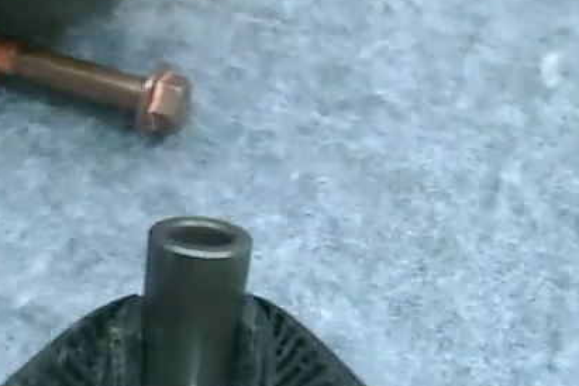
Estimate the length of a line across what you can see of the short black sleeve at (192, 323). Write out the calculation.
Physical size ~ 1.7 cm
Edges: (142, 318), (237, 328)
Size in pixels = sqrt((237 - 142)**2 + (328 - 318)**2) = 96 px
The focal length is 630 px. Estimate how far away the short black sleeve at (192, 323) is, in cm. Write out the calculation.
Distance = focal length * physical size / size in pixels = 630 * 1.7 / 96 = 11.2 cm
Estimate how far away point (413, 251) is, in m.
0.174
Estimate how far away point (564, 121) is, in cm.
17.2
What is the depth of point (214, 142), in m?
0.176
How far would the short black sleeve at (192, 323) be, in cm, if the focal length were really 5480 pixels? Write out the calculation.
Distance = focal length * physical size / size in pixels = 5480 * 1.7 / 96 = 97.0 cm
